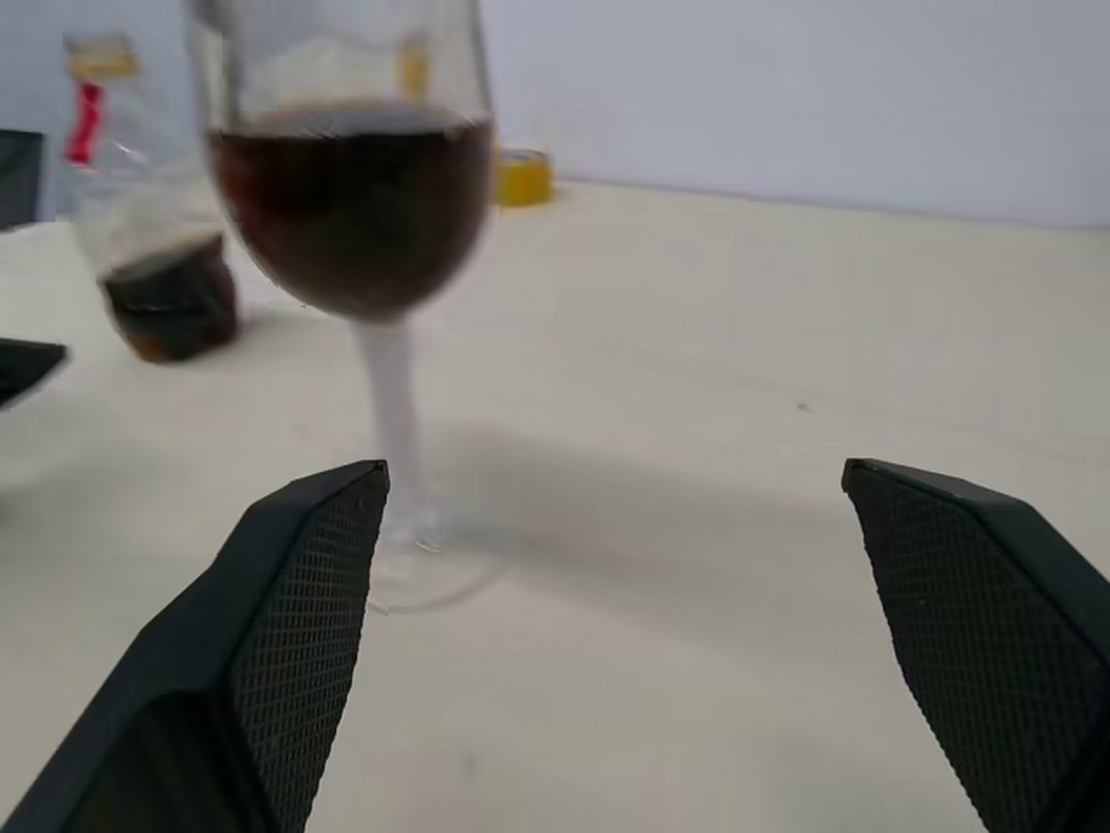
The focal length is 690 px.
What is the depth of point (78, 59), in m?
0.33
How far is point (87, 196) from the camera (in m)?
0.35
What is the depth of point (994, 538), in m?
0.07
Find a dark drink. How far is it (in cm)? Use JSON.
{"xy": [356, 203], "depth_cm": 16.0}
